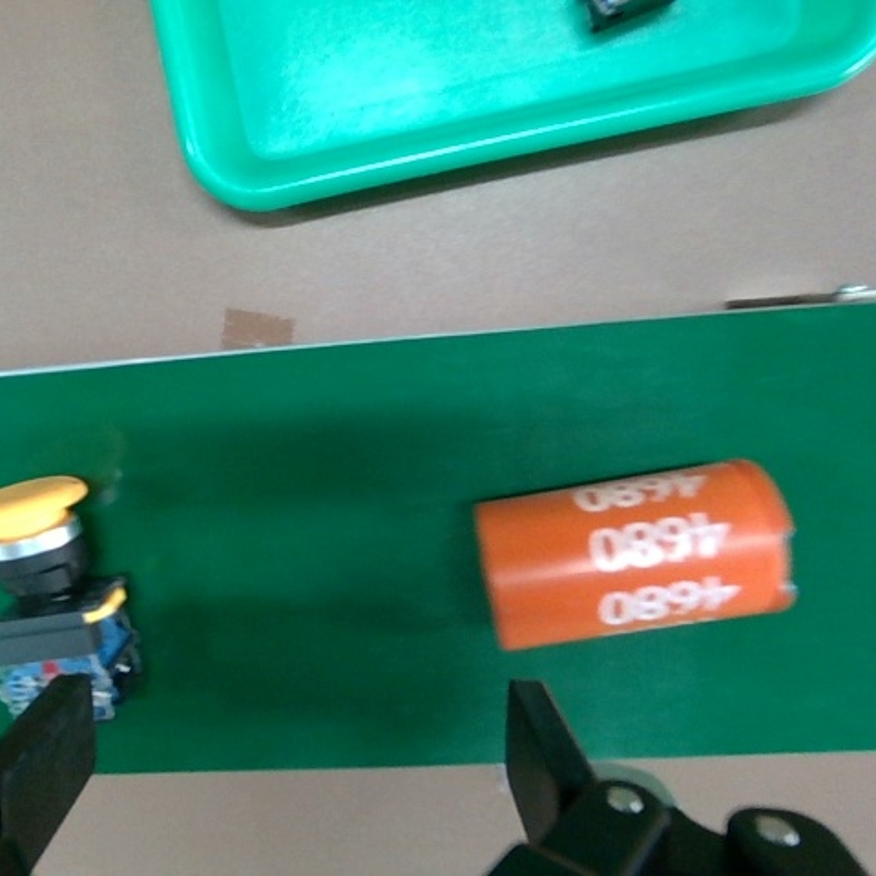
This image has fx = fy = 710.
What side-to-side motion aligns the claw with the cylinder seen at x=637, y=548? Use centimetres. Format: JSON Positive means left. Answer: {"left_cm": -9.3}
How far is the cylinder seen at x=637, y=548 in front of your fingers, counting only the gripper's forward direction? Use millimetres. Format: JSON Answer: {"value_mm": 41}
